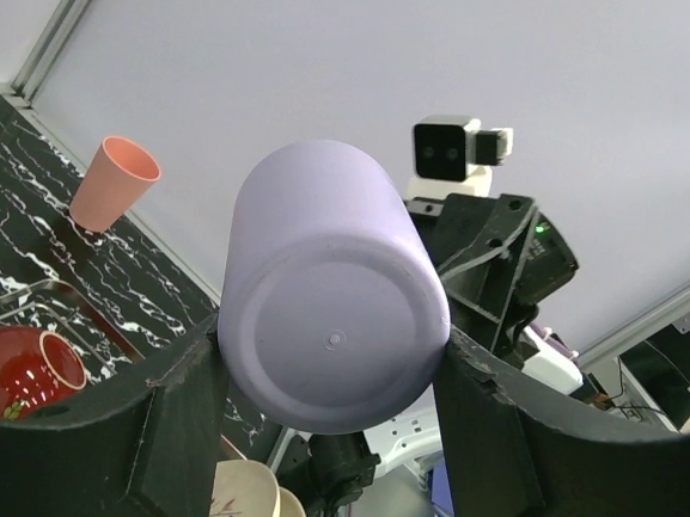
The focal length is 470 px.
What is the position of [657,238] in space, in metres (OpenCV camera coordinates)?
(0.502, -0.033, 0.748)

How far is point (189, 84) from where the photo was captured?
78.9cm

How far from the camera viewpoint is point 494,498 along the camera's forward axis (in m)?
0.088

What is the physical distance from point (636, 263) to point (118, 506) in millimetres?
868

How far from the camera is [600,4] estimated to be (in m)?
0.660

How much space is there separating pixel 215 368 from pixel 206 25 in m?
0.779

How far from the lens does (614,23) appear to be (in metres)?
0.665

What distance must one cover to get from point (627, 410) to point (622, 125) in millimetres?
588

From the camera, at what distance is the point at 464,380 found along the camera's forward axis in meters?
0.107

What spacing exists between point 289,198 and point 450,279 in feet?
0.441

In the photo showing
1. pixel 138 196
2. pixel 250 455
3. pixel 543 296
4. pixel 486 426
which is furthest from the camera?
pixel 138 196

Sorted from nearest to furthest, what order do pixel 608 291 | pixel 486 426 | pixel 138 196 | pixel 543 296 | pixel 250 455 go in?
pixel 486 426
pixel 543 296
pixel 250 455
pixel 138 196
pixel 608 291

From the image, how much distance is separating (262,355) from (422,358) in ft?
0.136

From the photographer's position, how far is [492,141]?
1.042 ft

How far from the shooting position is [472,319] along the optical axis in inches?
10.21

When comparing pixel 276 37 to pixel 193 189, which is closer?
pixel 276 37

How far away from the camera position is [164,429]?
0.083 metres

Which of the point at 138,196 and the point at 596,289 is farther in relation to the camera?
the point at 596,289

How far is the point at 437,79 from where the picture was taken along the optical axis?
0.725 meters

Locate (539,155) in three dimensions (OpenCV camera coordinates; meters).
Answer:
(0.307, -0.162, 0.737)

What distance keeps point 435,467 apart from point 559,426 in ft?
3.141

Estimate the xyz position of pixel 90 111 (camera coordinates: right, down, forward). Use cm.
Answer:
(-45.8, -26.4, 83.1)
